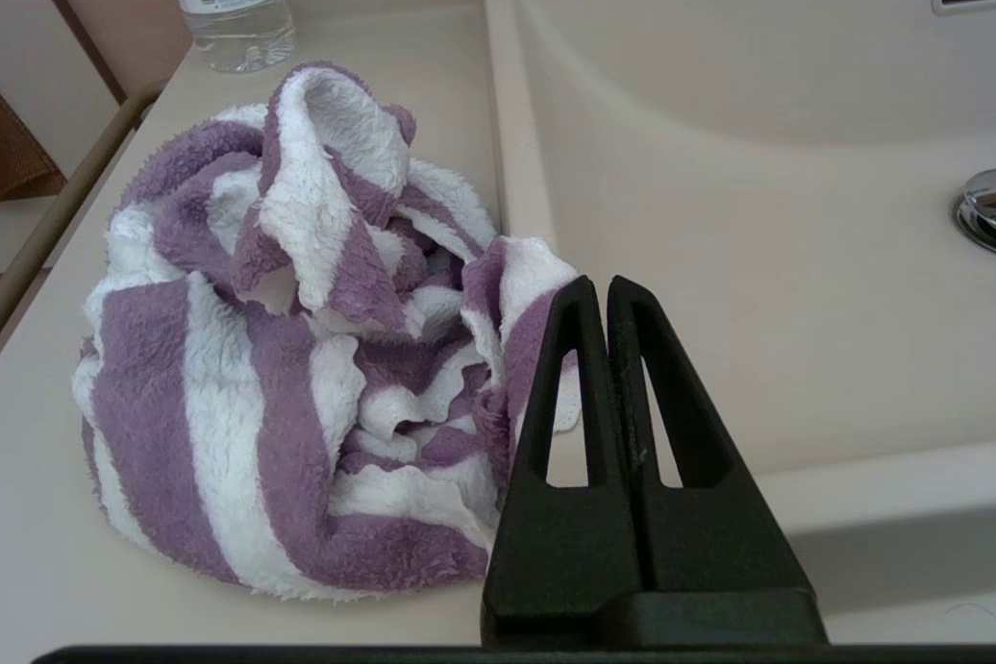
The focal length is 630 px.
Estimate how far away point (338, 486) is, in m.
0.176
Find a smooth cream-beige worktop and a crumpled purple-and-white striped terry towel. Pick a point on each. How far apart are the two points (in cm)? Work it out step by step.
Smooth cream-beige worktop: pixel (8, 529), depth ≈ 20.3 cm
Crumpled purple-and-white striped terry towel: pixel (295, 356), depth ≈ 20.0 cm
Gap in the image plane ≈ 11.2 cm
Depth gap = 20.3 - 20.0 = 0.3 cm
Distance = √(gap in the image plane² + depth gap²) = √(11.2² + 0.3²) = 11.2 cm
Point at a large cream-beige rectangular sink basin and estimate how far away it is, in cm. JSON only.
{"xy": [794, 288], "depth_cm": 32.6}
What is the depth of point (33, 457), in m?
0.221
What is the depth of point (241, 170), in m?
0.231
